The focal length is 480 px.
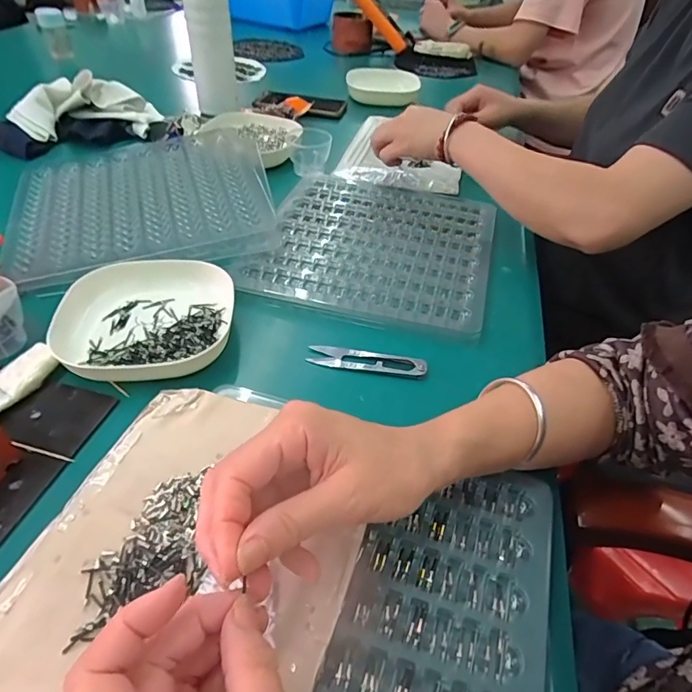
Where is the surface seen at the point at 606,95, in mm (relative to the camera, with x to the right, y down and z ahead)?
(355, -339, 645)

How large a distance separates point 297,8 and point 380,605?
1586 millimetres

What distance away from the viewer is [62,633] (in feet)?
0.790

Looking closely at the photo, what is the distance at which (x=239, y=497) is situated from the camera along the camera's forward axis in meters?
0.220

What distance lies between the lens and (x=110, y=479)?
0.307 meters

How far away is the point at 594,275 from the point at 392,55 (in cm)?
87.8

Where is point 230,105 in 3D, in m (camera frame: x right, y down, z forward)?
(-0.198, -0.417, 0.847)

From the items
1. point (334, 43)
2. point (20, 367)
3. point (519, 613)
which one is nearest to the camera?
point (519, 613)

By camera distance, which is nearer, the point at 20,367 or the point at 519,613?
the point at 519,613

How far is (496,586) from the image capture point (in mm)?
281

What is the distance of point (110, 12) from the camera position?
4.329 ft

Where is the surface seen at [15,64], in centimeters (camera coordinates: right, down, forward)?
(-92.3, -78.8, 139.4)

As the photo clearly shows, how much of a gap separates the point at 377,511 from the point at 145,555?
0.136m

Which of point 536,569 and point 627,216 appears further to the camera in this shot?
point 627,216

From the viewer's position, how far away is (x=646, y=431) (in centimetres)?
32.8

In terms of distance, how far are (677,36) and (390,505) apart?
68.1 cm

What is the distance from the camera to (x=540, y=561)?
283 millimetres

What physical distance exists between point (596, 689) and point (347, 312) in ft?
1.235

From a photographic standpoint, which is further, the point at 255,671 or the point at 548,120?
the point at 548,120

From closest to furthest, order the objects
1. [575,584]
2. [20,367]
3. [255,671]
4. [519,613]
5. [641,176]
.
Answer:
1. [255,671]
2. [519,613]
3. [20,367]
4. [641,176]
5. [575,584]

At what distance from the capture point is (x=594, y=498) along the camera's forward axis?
396 millimetres

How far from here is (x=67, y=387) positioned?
38.5 centimetres

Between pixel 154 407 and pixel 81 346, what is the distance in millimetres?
118
